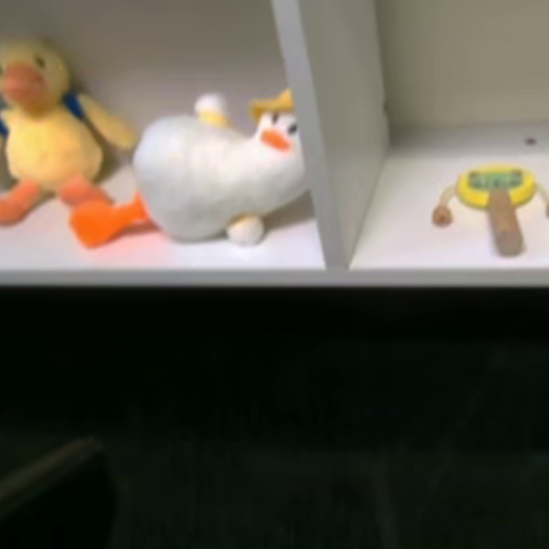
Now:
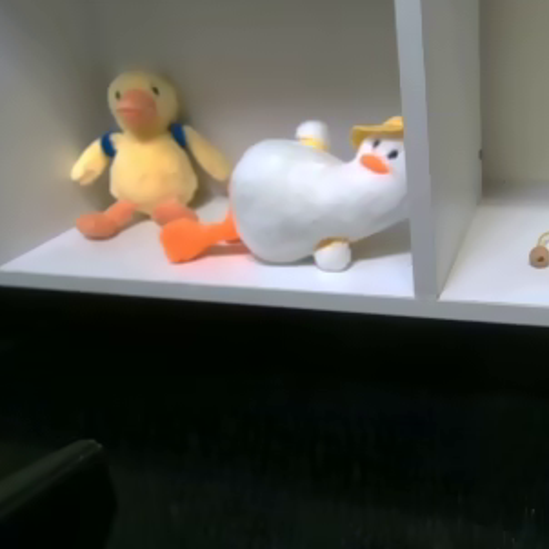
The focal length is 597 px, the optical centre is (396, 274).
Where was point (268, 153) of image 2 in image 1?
[168, 135]
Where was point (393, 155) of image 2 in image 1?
[292, 130]
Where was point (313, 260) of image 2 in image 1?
[227, 236]
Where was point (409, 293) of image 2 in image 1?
[321, 264]
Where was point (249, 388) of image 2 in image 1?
[182, 356]
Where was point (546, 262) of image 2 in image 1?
[448, 221]
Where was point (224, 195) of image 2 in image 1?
[131, 166]
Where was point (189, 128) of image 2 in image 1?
[84, 96]
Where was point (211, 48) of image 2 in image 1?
[94, 10]
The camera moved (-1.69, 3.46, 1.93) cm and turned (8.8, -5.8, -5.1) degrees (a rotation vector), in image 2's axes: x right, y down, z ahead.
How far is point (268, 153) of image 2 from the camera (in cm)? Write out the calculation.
Match in image 1: (168, 135)
Lens distortion: small
Corrected for the turn = (168, 135) rotated by (-8.8, 5.8, 5.1) degrees = (248, 216)
Disparity in y = 216 - 153 = 63 px
Pixels from centre = 216 - 274 = -58 px
Depth = (focal length * move down - pixels from centre * move ahead) / disparity = (597 * 3.46 - (-58) * 1.93) / 63 = (2065.62 - (-111.94)) / 63 = 2177.56 / 63 = 34.6 cm
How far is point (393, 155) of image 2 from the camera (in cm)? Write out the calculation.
Match in image 1: (292, 130)
Lens distortion: small
Corrected for the turn = (292, 130) rotated by (-8.8, 5.8, 5.1) degrees = (364, 220)
Disparity in y = 220 - 155 = 65 px
Pixels from centre = 220 - 274 = -54 px
Depth = (focal length * move down - pixels from centre * move ahead) / disparity = (597 * 3.46 - (-54) * 1.93) / 65 = (2065.62 - (-104.22)) / 65 = 2169.84 / 65 = 33.4 cm
